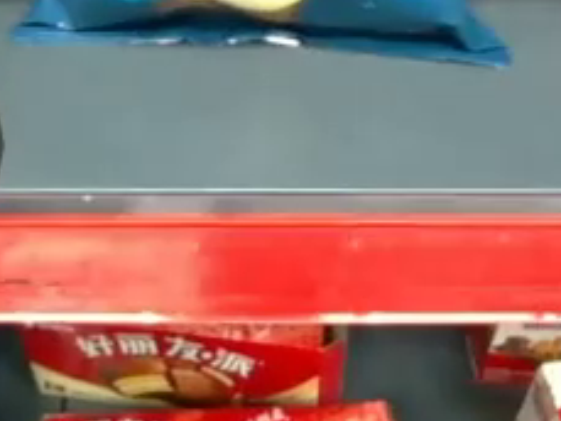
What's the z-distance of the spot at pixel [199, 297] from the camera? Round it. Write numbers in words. eleven inches
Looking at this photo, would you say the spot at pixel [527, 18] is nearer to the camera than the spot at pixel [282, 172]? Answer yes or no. no
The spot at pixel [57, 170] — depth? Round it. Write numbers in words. eleven inches
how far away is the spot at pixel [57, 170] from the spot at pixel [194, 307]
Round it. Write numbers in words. three inches
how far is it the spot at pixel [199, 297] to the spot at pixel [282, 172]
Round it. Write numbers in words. two inches
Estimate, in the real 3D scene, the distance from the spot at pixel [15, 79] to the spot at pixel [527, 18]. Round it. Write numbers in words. eight inches
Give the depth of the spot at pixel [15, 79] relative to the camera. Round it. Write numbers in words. twelve inches
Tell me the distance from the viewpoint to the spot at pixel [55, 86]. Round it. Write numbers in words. twelve inches
